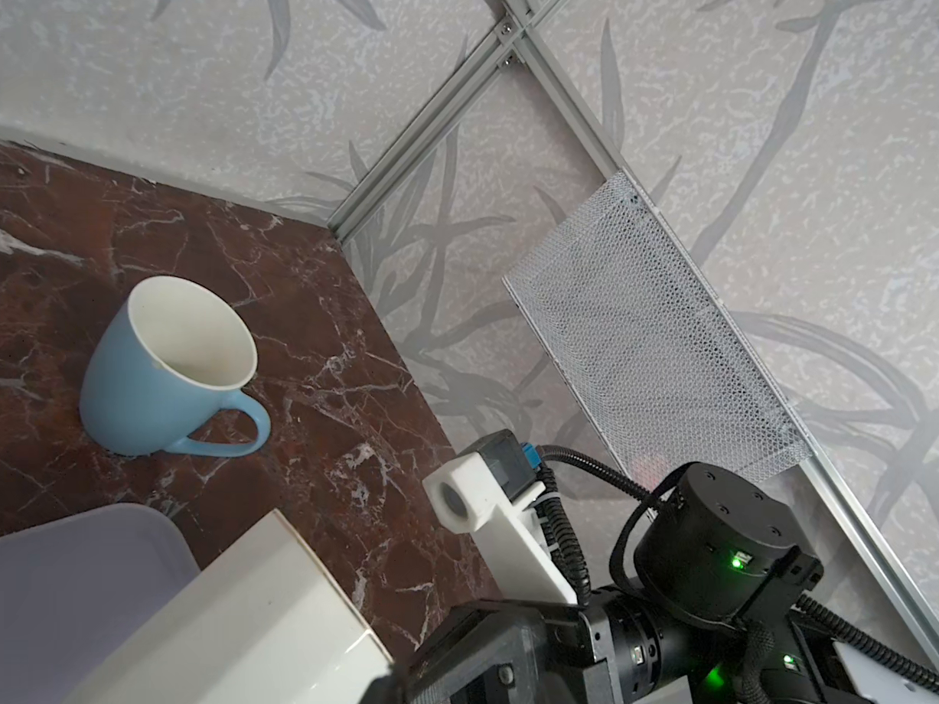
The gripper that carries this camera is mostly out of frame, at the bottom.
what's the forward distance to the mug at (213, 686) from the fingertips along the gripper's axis 4.4 cm
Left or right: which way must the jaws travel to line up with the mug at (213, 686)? left
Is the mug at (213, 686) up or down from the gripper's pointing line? down
